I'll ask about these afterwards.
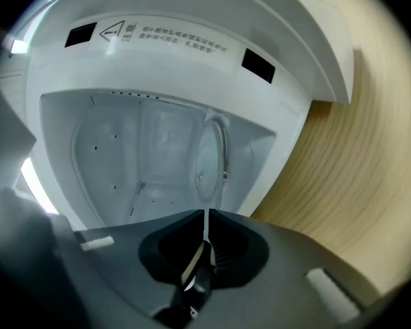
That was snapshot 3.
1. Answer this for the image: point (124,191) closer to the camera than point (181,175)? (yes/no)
yes
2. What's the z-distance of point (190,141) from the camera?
30.1 centimeters
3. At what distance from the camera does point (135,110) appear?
19.5 centimeters
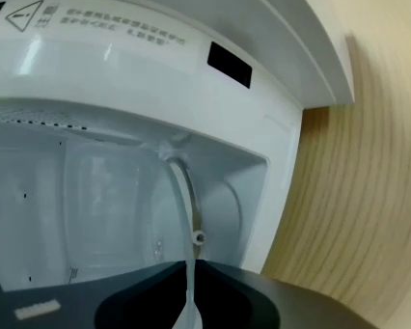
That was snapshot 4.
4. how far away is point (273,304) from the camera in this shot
4.3 centimeters
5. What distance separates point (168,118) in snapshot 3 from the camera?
25.1 centimeters
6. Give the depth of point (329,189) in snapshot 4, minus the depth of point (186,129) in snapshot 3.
-20.4 centimeters
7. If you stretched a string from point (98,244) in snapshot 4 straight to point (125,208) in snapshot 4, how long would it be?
10.0 centimeters
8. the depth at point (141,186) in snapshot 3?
31.8 centimeters
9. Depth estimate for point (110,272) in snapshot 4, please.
21.6 centimeters
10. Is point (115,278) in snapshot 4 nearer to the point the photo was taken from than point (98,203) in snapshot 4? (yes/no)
yes
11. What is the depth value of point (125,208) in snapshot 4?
24.2 centimeters
